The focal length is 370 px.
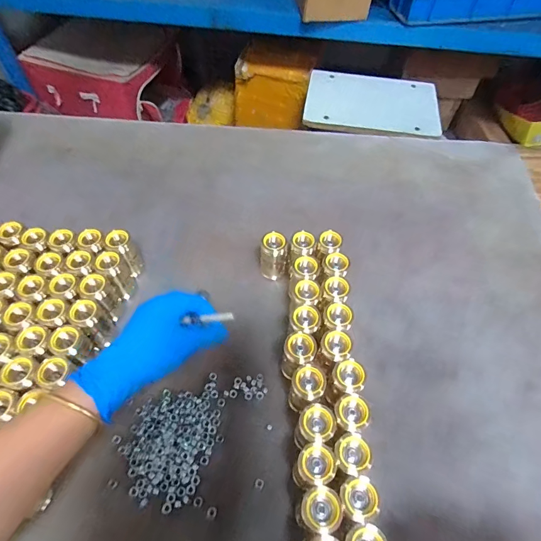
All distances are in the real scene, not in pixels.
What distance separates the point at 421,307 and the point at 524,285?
0.14 meters

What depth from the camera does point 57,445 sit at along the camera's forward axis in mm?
268

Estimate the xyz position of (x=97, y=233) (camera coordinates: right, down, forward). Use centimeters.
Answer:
(-20.3, -4.3, 43.5)

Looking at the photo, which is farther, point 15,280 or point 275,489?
point 15,280

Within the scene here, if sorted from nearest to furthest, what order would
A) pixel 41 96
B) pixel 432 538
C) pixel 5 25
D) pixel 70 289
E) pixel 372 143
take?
pixel 432 538 → pixel 70 289 → pixel 372 143 → pixel 5 25 → pixel 41 96

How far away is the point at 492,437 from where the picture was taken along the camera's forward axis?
37.4cm

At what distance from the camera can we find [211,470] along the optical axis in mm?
350

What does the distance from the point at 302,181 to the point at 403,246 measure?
0.18 m

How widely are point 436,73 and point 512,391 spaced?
1.29m

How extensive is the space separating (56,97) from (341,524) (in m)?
1.52

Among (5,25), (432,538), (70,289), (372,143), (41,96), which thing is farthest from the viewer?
(41,96)

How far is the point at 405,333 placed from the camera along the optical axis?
436 mm

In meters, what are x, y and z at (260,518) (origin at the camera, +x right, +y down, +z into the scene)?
(-0.009, 0.221, 0.332)

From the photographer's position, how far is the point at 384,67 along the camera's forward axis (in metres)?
1.35

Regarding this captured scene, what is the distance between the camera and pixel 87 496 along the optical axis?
1.097ft

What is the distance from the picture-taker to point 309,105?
93.7 centimetres

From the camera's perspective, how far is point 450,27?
3.353 feet

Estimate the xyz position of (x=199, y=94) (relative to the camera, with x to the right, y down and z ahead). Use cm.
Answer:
(-28.2, -70.0, 147.7)

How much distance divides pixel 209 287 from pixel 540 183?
545mm

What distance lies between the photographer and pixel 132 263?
454 millimetres

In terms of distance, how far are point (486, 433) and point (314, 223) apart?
1.044 feet

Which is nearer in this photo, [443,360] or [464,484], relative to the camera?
[464,484]

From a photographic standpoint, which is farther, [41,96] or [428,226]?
[41,96]
